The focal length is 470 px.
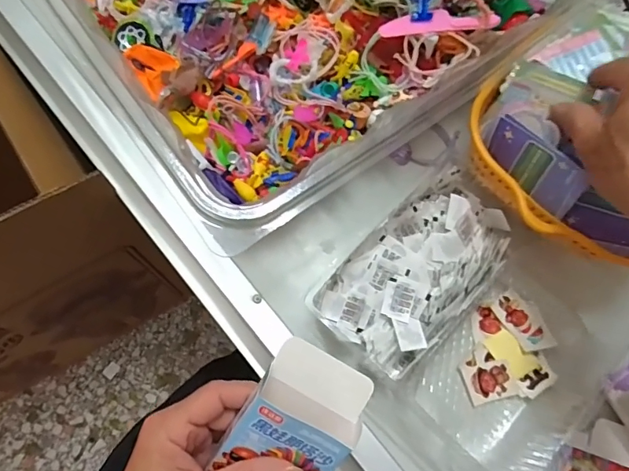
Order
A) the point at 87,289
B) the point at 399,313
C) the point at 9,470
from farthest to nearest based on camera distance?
the point at 9,470 > the point at 87,289 > the point at 399,313

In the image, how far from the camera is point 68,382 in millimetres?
1002

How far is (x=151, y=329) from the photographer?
1053 millimetres

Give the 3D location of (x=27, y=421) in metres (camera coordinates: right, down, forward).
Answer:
(-0.617, 0.400, 0.970)

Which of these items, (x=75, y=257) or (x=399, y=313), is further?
(x=75, y=257)

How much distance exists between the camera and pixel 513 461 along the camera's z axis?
0.389 m

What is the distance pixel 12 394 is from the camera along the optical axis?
95.7 centimetres

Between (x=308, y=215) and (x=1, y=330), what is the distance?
0.499 meters

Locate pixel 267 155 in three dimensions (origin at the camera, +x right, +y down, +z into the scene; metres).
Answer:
(-0.040, -0.069, 0.398)

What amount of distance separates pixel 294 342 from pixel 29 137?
38.8 cm

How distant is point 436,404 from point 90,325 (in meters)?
0.673

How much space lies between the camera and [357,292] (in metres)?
0.391

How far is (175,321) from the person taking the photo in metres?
1.062

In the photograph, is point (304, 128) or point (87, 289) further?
point (87, 289)

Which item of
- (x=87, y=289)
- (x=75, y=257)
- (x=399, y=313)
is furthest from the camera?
(x=87, y=289)

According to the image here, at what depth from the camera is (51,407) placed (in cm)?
98.3

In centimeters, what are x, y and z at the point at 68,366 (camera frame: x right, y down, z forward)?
(-53.8, 28.6, 99.1)

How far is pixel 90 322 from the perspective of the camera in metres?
0.820

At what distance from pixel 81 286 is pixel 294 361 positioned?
1.593 feet

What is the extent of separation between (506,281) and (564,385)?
0.319 ft

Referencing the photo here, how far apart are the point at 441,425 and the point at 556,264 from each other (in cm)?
17.5

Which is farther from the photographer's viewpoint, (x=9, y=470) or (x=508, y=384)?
(x=9, y=470)

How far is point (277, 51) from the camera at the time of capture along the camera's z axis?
1.382 ft
